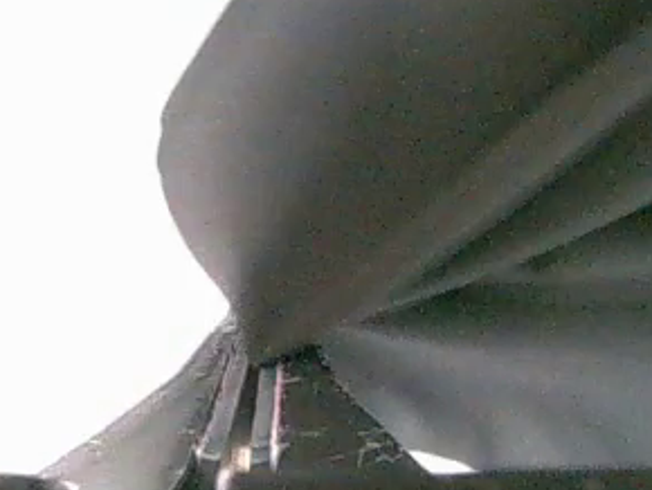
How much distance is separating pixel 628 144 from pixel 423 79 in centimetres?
4.2

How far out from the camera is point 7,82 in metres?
0.20

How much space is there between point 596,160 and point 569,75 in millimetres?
20

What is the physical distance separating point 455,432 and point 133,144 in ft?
0.34

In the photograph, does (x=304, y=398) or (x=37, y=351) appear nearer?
(x=304, y=398)

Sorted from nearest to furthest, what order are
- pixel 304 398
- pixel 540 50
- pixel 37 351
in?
1. pixel 304 398
2. pixel 540 50
3. pixel 37 351

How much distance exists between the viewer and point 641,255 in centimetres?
19.1

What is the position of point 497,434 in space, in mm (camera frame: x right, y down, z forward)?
(42, 46, 217)

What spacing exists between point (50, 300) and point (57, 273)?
0.01 metres

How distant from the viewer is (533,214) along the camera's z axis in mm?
173

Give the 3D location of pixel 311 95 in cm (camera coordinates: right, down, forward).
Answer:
(-0.3, -2.6, 15.2)

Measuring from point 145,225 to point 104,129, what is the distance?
0.03 metres

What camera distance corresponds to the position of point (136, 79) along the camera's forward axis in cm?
19.1

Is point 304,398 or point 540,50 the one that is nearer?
point 304,398

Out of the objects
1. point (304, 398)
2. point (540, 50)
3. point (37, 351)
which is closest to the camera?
point (304, 398)

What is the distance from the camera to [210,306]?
248mm

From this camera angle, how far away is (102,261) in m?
0.24

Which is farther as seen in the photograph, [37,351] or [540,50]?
[37,351]

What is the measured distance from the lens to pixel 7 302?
0.26 metres

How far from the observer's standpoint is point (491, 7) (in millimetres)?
145

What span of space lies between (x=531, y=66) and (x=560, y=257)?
5.6cm

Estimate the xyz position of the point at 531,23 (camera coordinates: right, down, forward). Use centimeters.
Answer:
(3.4, -3.7, 14.7)

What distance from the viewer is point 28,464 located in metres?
0.34
